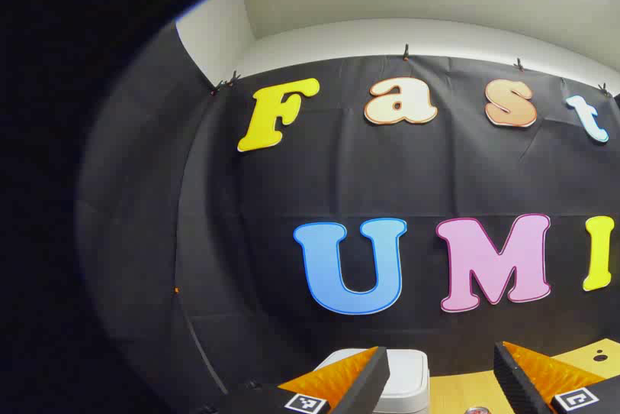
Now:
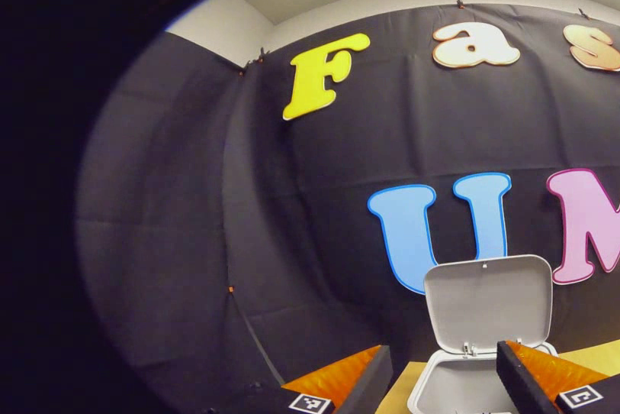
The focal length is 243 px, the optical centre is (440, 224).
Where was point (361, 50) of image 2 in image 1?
[311, 96]
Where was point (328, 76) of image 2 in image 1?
[279, 117]
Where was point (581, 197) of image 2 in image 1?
[466, 241]
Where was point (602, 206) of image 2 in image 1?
[485, 249]
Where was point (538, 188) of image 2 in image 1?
[429, 232]
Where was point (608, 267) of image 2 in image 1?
[494, 300]
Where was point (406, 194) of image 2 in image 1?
[324, 229]
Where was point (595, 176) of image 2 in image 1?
[480, 224]
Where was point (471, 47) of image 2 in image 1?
[398, 104]
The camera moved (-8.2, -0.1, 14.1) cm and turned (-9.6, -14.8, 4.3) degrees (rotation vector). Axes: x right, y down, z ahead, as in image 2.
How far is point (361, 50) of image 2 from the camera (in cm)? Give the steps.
Match in image 1: (311, 96)
Lens distortion: too large to triangulate
Depth by eye ≈ 51.2 cm
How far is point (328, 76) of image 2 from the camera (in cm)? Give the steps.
Match in image 1: (279, 117)
Lens distortion: too large to triangulate
Depth by eye ≈ 54.0 cm
